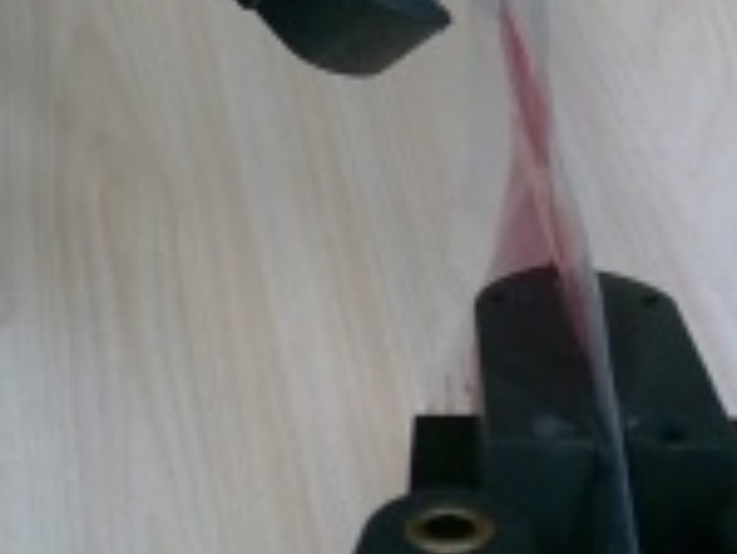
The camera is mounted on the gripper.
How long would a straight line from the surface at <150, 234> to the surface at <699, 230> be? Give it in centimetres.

roughly 15.4 cm

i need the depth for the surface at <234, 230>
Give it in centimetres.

roughly 30.3 cm

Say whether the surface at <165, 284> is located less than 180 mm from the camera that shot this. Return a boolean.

false

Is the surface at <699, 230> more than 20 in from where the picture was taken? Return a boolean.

false

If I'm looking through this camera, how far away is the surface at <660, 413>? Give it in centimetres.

roughly 8.1 cm

